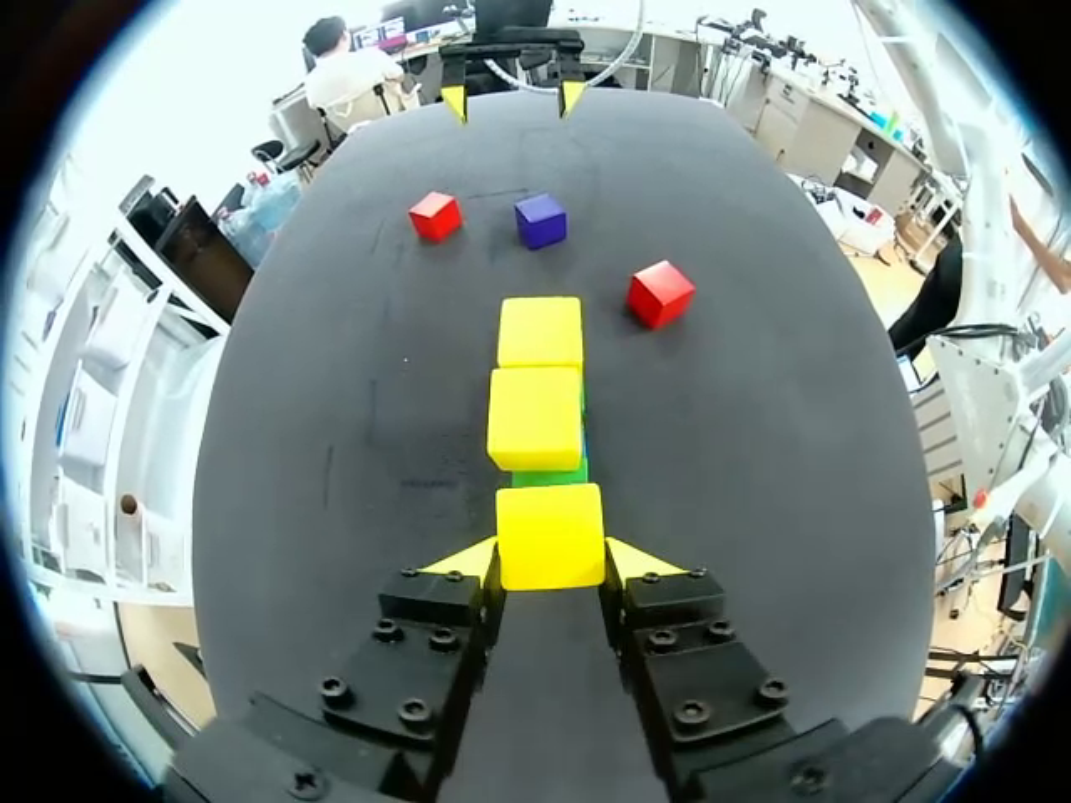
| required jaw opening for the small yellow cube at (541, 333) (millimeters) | 31 |
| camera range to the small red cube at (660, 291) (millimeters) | 211 |
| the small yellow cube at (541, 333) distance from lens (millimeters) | 130 |
